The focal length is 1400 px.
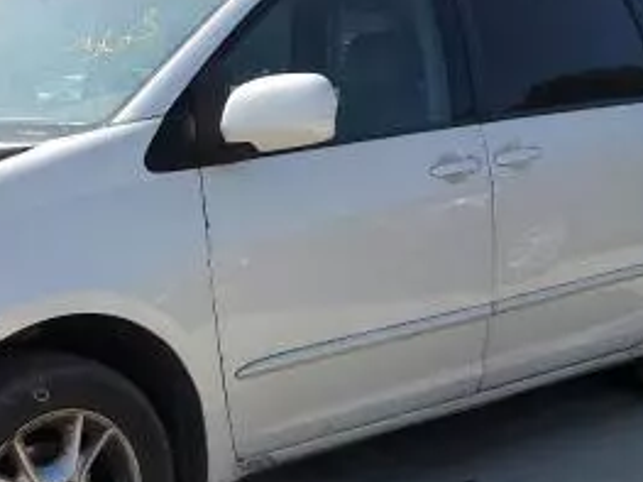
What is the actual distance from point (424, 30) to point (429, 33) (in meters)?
0.02

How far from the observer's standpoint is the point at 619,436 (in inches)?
206

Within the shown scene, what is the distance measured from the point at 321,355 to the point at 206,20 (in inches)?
37.8

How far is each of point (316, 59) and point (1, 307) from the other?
1365 millimetres

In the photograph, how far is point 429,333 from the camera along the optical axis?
4191 mm

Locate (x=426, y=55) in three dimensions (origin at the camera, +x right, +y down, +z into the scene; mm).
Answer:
(317, -567, 4371)

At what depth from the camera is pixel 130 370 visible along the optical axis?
11.5ft

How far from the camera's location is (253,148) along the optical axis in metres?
3.62

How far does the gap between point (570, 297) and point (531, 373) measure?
0.94 ft

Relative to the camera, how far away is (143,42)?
3.81 meters

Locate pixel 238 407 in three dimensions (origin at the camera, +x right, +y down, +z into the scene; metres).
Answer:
(-0.22, 0.44, 3.65)

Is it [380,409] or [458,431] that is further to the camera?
[458,431]

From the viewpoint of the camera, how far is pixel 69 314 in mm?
3219

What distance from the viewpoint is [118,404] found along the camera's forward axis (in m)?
3.31

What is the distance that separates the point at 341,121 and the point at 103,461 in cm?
124

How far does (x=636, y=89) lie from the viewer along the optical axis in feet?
17.1

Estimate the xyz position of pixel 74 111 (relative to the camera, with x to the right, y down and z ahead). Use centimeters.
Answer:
(-64, -34, 363)

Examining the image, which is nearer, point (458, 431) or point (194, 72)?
point (194, 72)

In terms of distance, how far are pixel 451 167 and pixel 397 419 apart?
769 mm

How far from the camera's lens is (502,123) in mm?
4508
